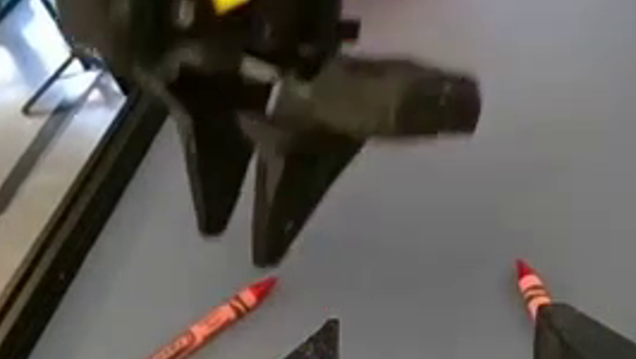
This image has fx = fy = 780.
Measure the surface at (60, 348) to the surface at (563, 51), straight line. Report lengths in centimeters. I get 29.7 cm.
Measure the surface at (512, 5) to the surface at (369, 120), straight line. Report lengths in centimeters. I get 25.3 cm.
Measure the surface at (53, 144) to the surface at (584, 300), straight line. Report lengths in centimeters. I get 200.2 cm.
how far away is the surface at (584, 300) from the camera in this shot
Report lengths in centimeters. About 29.9 cm from the camera.
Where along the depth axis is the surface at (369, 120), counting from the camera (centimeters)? Around 24.1 cm.
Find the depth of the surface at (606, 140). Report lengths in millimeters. The surface at (606, 140) sits about 357 mm away.
